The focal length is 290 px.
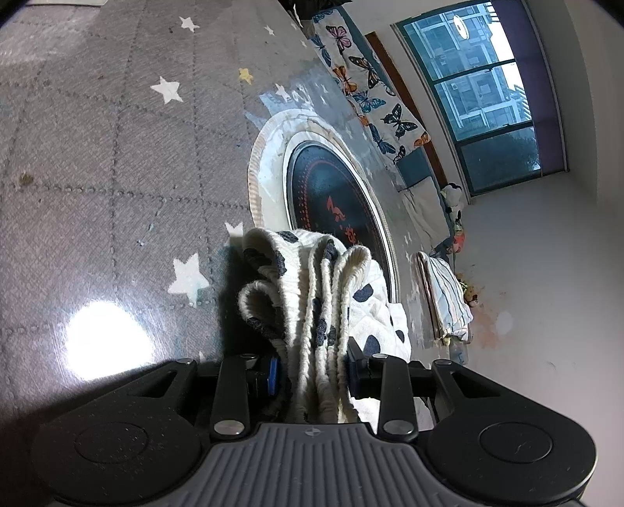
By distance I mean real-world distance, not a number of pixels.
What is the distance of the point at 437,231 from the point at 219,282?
92.30 inches

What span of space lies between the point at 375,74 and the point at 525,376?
222.8 cm

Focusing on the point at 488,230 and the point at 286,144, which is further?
the point at 488,230

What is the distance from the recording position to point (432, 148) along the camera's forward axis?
237.5 centimetres

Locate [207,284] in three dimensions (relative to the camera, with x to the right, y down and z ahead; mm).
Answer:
(-55, 7, 140)

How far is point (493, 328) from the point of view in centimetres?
188.1

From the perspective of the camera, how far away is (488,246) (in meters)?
2.382

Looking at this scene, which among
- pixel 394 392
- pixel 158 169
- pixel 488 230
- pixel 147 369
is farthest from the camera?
pixel 488 230

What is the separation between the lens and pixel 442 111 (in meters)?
2.304

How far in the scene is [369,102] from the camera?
1616 mm

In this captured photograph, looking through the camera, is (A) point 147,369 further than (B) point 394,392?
Yes

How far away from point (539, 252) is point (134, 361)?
2.790 metres

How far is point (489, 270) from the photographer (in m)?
2.215

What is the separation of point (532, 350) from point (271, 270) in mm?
2183

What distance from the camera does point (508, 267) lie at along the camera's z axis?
6.928ft

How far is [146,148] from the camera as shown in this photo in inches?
4.75

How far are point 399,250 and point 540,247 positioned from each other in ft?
7.841

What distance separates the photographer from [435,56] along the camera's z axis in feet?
6.506

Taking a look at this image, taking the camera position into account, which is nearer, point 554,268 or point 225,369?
point 225,369

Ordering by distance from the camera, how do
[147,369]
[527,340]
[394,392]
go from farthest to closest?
[527,340] → [147,369] → [394,392]

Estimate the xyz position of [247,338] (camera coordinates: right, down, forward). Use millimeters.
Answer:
(-37, 36, 150)

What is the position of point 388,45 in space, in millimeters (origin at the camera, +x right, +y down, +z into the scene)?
(606, -1894, 1826)

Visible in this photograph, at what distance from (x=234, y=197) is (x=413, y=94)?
2.612m
